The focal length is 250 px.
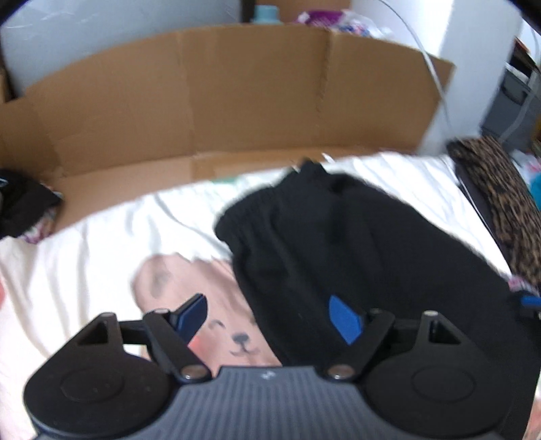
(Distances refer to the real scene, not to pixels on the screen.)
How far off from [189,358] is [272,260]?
0.170 metres

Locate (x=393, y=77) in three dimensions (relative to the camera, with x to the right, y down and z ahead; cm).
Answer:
(19.9, -25.8, 30.0)

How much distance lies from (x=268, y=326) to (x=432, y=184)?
361 millimetres

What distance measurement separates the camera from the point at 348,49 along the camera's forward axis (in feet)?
0.876

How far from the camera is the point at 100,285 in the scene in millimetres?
244

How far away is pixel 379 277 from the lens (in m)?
0.240

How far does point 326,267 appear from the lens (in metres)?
0.228

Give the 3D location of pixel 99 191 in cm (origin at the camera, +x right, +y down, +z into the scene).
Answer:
(-30.2, -8.5, 36.5)

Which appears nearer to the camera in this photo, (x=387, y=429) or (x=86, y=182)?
(x=387, y=429)

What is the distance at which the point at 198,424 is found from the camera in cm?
4.1

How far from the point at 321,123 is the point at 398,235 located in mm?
234

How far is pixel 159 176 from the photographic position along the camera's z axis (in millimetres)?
383

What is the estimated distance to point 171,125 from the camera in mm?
362

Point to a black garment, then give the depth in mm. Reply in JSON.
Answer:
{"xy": [338, 237], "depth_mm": 240}

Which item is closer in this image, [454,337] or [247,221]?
[454,337]

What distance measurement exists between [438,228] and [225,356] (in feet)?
1.017

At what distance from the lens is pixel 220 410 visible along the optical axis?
1.80 inches
